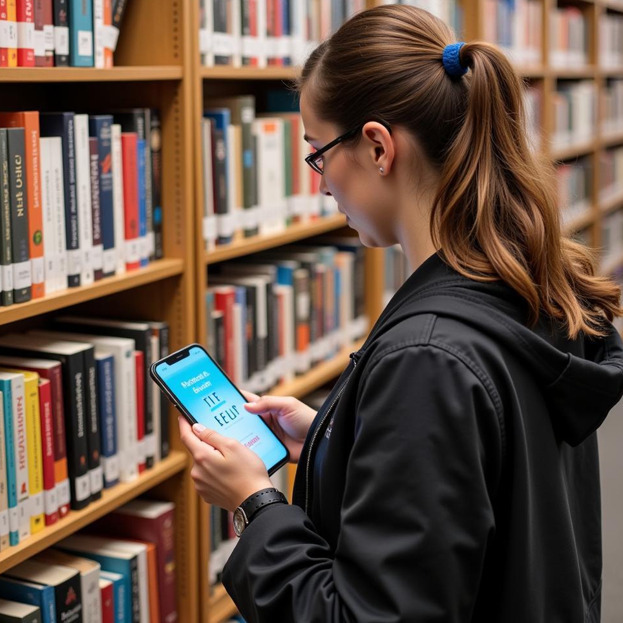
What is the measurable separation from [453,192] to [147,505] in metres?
1.12

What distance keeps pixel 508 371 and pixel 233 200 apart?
115cm

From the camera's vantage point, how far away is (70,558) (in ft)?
5.33

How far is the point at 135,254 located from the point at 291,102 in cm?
84

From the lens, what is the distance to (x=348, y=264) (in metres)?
2.46

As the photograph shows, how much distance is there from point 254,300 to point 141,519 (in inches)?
22.2

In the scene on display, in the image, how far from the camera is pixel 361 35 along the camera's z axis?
1068 mm

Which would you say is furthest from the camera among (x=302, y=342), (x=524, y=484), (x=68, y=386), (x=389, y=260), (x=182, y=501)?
(x=389, y=260)

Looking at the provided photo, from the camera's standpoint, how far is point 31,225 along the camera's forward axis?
1.40 metres

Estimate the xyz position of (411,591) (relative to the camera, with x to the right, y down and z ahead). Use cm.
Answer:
(9, 26, 83)

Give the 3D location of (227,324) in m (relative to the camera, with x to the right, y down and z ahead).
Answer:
(-0.19, 0.03, 1.96)

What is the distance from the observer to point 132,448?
1.69 metres

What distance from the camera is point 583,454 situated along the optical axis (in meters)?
1.16

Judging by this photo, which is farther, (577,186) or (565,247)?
(577,186)

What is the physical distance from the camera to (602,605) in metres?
2.66

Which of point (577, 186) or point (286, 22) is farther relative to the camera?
point (577, 186)

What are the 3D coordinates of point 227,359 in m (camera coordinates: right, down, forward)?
(-0.19, 0.11, 1.96)

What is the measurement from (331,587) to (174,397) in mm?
444

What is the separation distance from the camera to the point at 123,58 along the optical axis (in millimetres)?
1740

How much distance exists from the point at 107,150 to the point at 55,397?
1.45 feet

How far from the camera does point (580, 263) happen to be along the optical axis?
44.5 inches

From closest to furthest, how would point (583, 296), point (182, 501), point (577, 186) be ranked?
1. point (583, 296)
2. point (182, 501)
3. point (577, 186)

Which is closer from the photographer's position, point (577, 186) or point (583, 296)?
point (583, 296)
